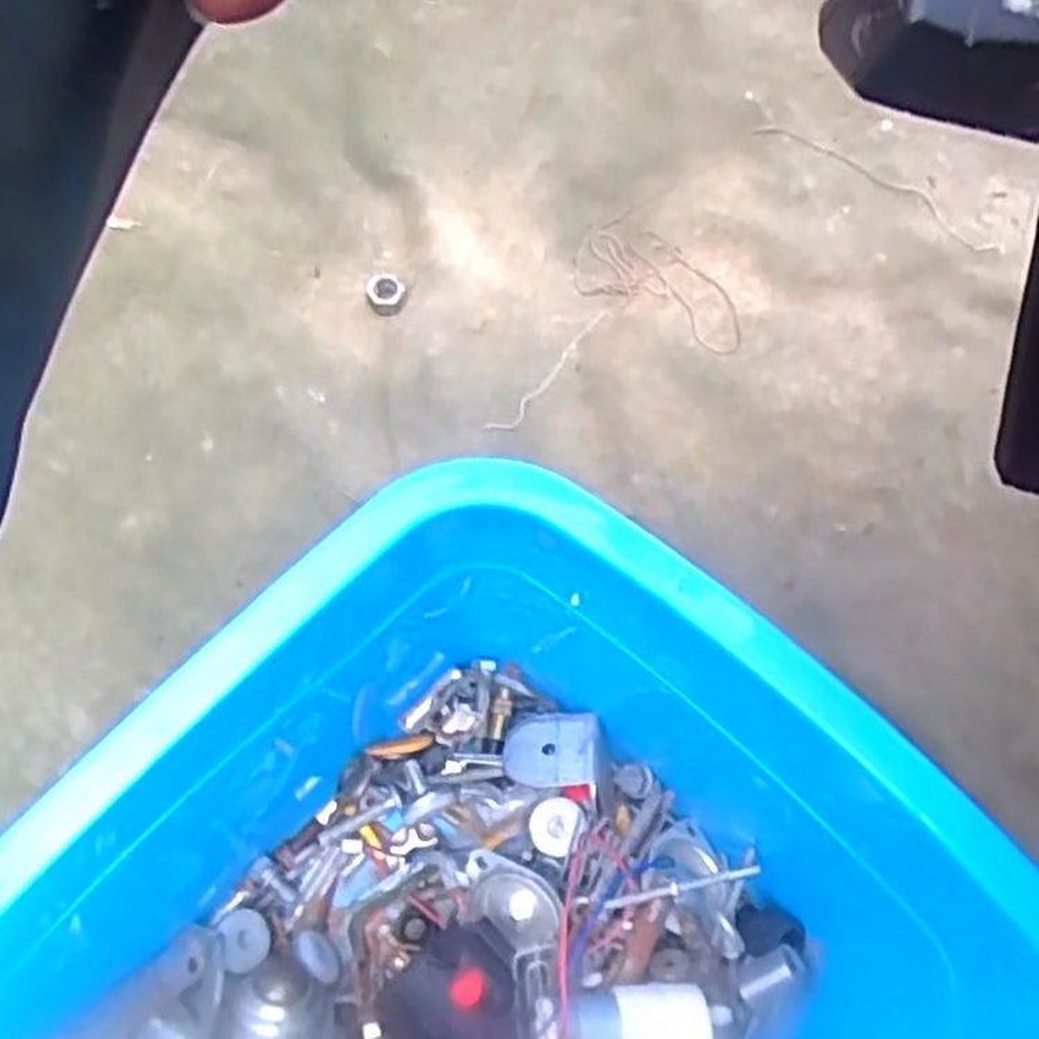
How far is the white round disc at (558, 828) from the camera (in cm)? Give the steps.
Opposite edges: (555, 796), (555, 859)
Physical size ≈ 3.0 cm
Apparent size = 859 - 796 = 63 px
Focal length ≈ 950 px
Distance from the camera = focal length * physical size / apparent size = 950 * 3.0 / 63 = 45.2 cm
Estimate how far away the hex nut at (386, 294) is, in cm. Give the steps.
Opposite edges: (365, 294), (407, 294)
Physical size ≈ 2.5 cm
Apparent size = 407 - 365 = 42 px
Distance from the camera = focal length * physical size / apparent size = 950 * 2.5 / 42 = 56.5 cm
